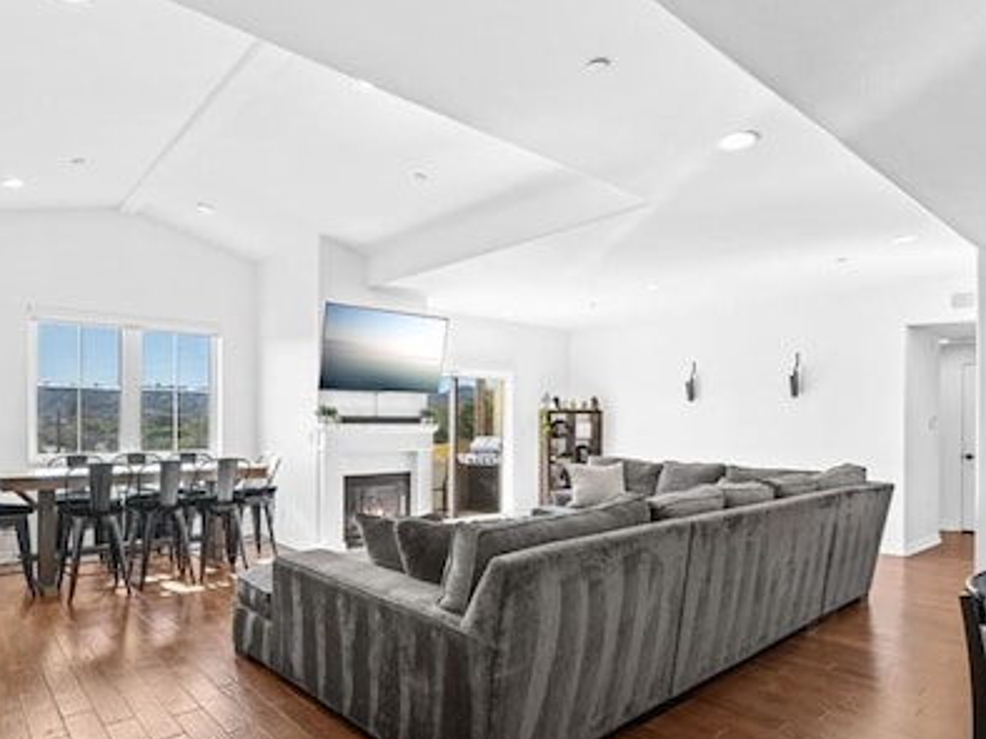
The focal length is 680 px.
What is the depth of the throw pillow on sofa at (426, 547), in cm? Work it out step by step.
Edge pixels: (426, 518), (426, 582)
True size ≈ 25.0 cm
Apparent size = 582 - 518 = 64 px
Depth = focal length × true size / apparent size = 680 × 25.0 / 64 = 265.6 cm
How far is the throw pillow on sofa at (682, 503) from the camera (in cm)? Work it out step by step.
Edge pixels: (650, 511), (724, 496)
True size ≈ 34.9 cm
Apparent size = √((724 - 650)² + (511 - 496)²) = 76 px
Depth = focal length × true size / apparent size = 680 × 34.9 / 76 = 312.3 cm
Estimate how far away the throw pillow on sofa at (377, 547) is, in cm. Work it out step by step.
Edge pixels: (357, 515), (405, 573)
True size ≈ 32.2 cm
Apparent size = √((405 - 357)² + (573 - 515)²) = 75 px
Depth = focal length × true size / apparent size = 680 × 32.2 / 75 = 291.9 cm
